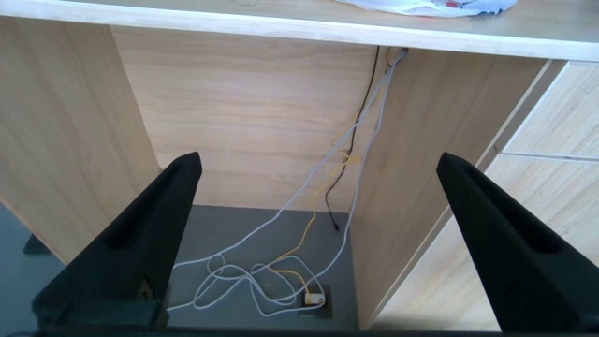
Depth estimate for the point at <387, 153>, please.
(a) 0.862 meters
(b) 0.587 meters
(a)
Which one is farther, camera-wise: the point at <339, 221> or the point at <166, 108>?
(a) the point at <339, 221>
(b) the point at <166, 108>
(a)
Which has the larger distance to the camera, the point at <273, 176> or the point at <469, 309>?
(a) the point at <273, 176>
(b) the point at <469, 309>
(a)
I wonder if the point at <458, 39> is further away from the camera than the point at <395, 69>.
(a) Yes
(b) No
(b)
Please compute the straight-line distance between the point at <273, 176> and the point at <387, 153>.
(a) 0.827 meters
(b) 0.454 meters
(b)
